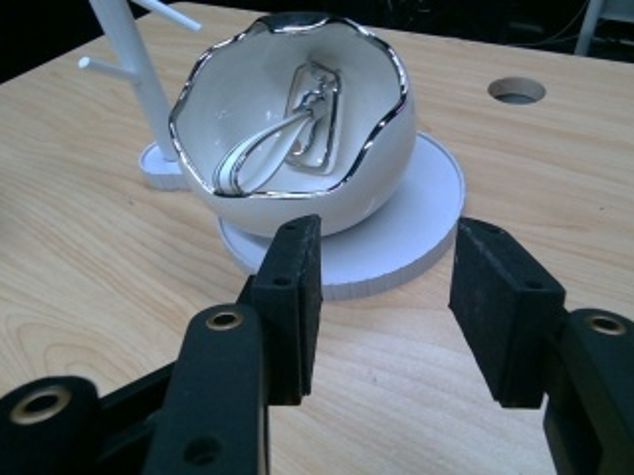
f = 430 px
Depth estimate for the spot at pixel 119,155, please. A rough figure will do. Write numbers in words.
Answer: Thirty-nine centimetres.
Find the distance between the spot at pixel 280,196 and the camera. A rough figure will do. Write numbers in words.
Answer: Twenty-one centimetres.
Which is closer to where the photo was taken from, the spot at pixel 169,194 or the spot at pixel 454,62?
Answer: The spot at pixel 169,194.
Find the distance between the spot at pixel 290,373 and the camera. A rough figure will do. Write numbers in words.
Answer: Eight centimetres.
How far away does the spot at pixel 228,347 sit from the point where this was shot? A rough figure will do. Write numbers in words.
Answer: Seven centimetres.
Based on this photo, what's the distance between the spot at pixel 169,194 and the spot at pixel 454,62? A rough figure will do. Write numbers in words.
Answer: Thirty centimetres.
Looking at this photo, what's the depth of the spot at pixel 500,367? A rough figure will do. Write numbers in words.
Answer: Eight centimetres.
How distant is the spot at pixel 119,155 from the spot at pixel 500,367? A rough figure will do. Write numbers in words.
Answer: Thirty-nine centimetres.
